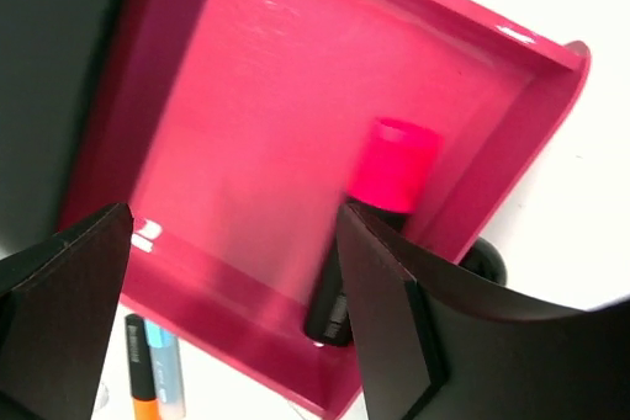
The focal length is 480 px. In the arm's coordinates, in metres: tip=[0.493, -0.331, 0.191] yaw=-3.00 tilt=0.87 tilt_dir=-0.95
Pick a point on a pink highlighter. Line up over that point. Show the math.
Pink highlighter: pixel (397, 159)
Going straight down, the gripper lands at: (307, 181)
Offset right in the image ~ 0.037 m
Offset up in the image ~ 0.013 m
Image right, in the arm's axes = (cos(yaw), sin(yaw)) = (cos(-3.00), sin(-3.00)) = (-0.990, -0.141)
Image up, in the arm's axes = (-sin(yaw), cos(yaw)) = (0.141, -0.990)
Move = offset right * image right + offset up * image up = 0.037 * (-0.990, -0.141) + 0.013 * (0.141, -0.990) = (-0.035, -0.018) m
New position = tip + move = (0.493, -0.331) + (-0.035, -0.018) = (0.458, -0.349) m
Distance to move = sqrt((-0.035)**2 + (-0.018)**2) = 0.039 m
Already lined up (within 0.02 m)? 0.039 >= 0.02, so no
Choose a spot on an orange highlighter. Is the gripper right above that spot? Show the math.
Orange highlighter: pixel (142, 382)
Going straight down, the gripper lands at: (307, 181)
Offset right in the image ~ -0.192 m
Offset up in the image ~ -0.210 m
Image right, in the arm's axes = (cos(yaw), sin(yaw)) = (cos(-3.00), sin(-3.00)) = (-0.990, -0.141)
Image up, in the arm's axes = (-sin(yaw), cos(yaw)) = (0.141, -0.990)
Move = offset right * image right + offset up * image up = -0.192 * (-0.990, -0.141) + (-0.210) * (0.141, -0.990) = (0.160, 0.235) m
New position = tip + move = (0.493, -0.331) + (0.160, 0.235) = (0.653, -0.096) m
Distance to move = sqrt(0.160**2 + 0.235**2) = 0.284 m
Lined up (within 0.02 m)? 0.284 >= 0.02, so no
